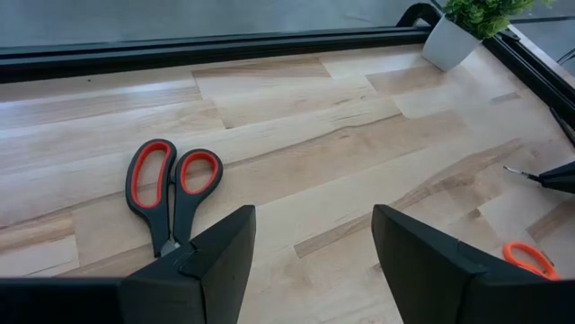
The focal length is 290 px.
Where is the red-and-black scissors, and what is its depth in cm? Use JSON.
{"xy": [153, 211], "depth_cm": 22.2}
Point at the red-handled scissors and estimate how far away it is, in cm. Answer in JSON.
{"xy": [509, 247], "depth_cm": 31.1}
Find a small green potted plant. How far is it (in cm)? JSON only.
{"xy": [476, 18], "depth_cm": 39.8}
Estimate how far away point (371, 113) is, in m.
0.371
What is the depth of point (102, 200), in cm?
22.5
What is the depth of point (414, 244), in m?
0.078
